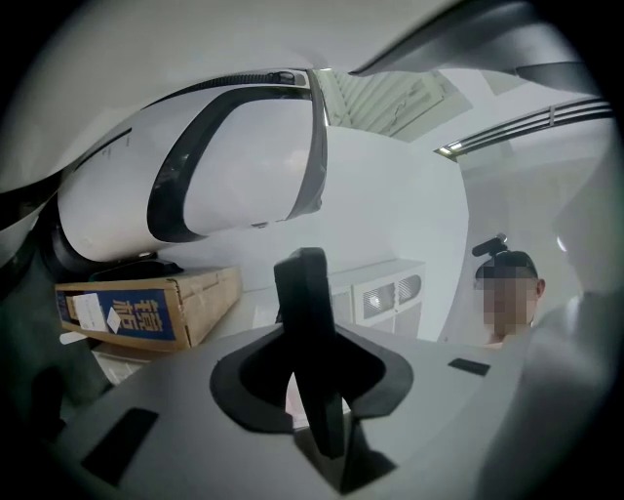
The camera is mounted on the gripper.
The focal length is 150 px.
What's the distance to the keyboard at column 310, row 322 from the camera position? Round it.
8cm
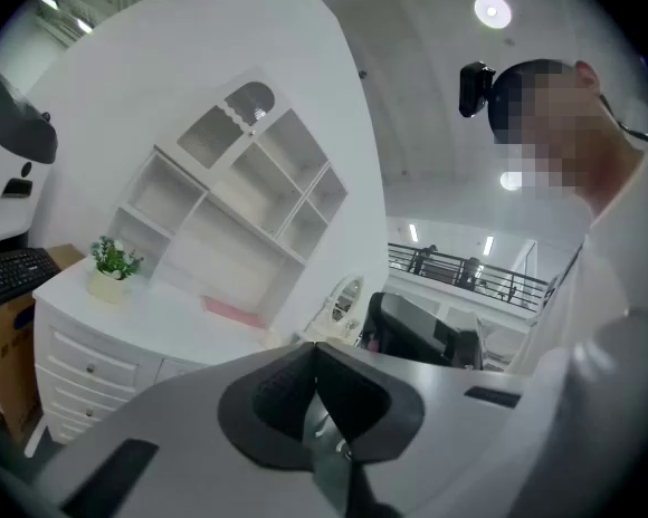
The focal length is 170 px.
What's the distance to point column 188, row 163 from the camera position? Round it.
50cm
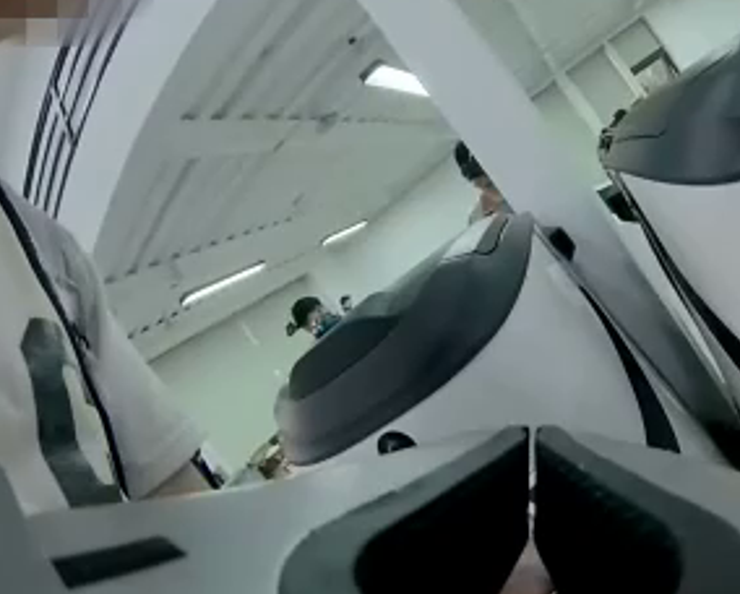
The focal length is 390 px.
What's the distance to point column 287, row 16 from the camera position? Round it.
198cm
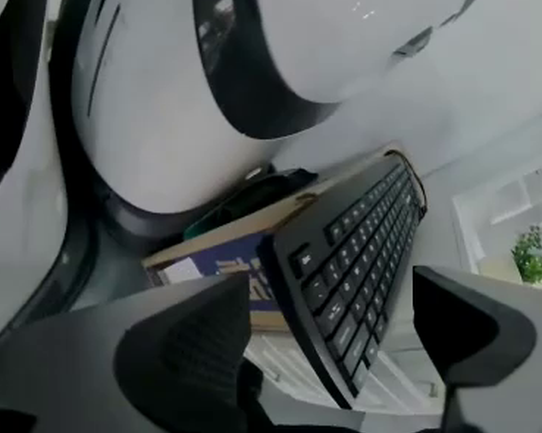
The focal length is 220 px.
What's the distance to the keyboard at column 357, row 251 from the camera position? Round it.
16cm
